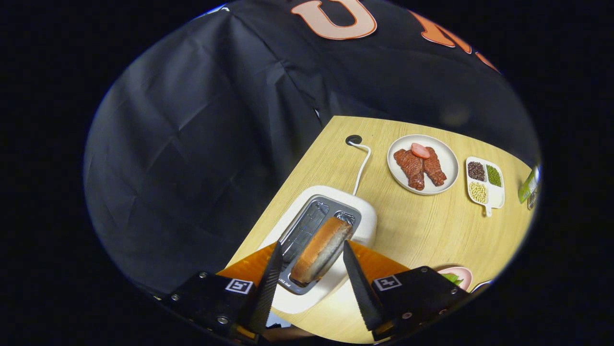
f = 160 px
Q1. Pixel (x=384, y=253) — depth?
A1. The picture puts pixel (x=384, y=253) at a depth of 27.2 centimeters.

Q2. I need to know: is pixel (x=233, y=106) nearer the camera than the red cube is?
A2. I don't see the red cube anywhere in the frame.

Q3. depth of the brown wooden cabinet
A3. I can't answer that: there isn't a brown wooden cabinet in the photo.

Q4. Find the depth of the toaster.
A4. From where the picture was taken, the toaster is about 18.7 centimeters away.

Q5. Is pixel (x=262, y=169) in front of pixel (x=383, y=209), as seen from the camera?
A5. Nope.

